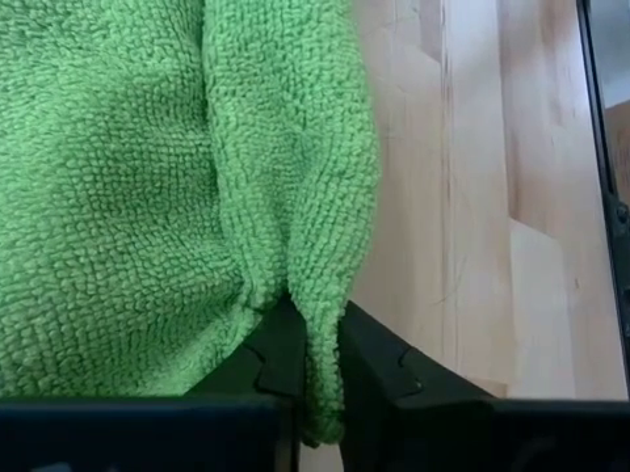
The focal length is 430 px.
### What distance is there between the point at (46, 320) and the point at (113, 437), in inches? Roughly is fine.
2in.

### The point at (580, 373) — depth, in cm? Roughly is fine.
18cm.

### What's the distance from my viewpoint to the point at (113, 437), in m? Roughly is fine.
0.03m.

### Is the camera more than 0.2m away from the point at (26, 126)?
No.

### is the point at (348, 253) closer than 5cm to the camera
No.

